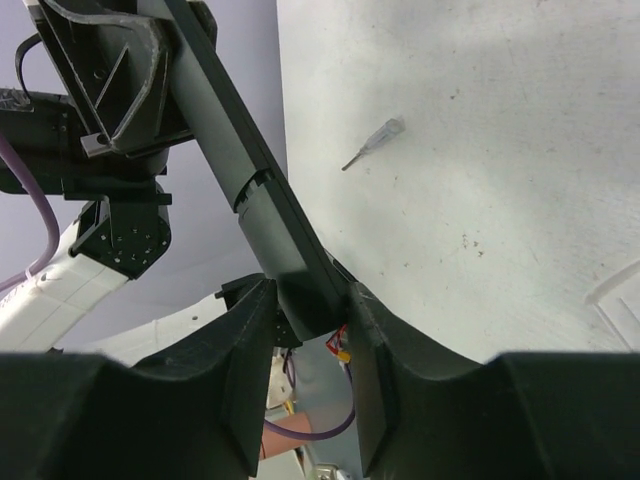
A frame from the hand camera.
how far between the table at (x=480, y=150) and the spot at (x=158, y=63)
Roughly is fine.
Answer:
Roughly 19 centimeters in a straight line.
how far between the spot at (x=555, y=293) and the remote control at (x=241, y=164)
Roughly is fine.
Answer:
Roughly 18 centimeters in a straight line.
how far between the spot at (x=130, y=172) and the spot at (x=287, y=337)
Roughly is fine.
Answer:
Roughly 25 centimeters in a straight line.
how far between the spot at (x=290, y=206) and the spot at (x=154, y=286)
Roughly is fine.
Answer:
Roughly 66 centimeters in a straight line.
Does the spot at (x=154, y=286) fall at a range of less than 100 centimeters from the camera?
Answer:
yep
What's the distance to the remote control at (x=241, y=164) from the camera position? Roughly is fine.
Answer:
Approximately 14 centimeters.
